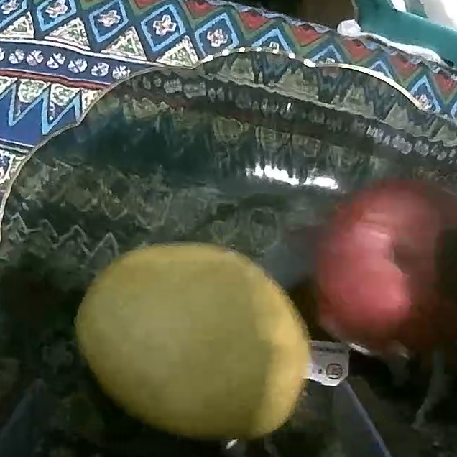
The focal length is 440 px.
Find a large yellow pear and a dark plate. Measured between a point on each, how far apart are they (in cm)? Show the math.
Large yellow pear: at (189, 335), depth ≈ 12.7 cm
Dark plate: at (236, 151), depth ≈ 22.3 cm
Offset across the image ≈ 8.2 cm
Depth offset = 22.3 - 12.7 = 9.6 cm
Distance = sqrt(offset across the image^2 + depth offset^2) = sqrt(8.2^2 + 9.6^2) = 12.6 cm
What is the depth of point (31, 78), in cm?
24.0
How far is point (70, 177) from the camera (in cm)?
18.6
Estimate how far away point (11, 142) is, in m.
0.225
